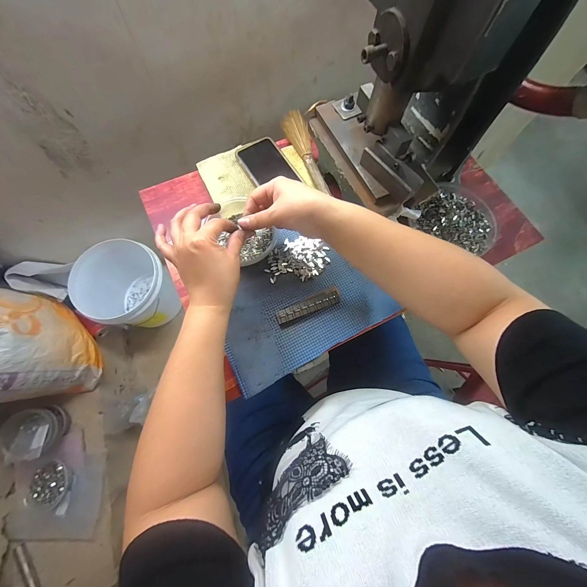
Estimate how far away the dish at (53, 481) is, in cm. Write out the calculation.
Edges: (51, 461), (51, 508)
Real span ~ 12.8 cm
Span in the image = 508 - 461 = 47 px
Focal length ~ 260 px
Depth = focal length * real span / span in the image = 260 * 12.8 / 47 = 70.8 cm
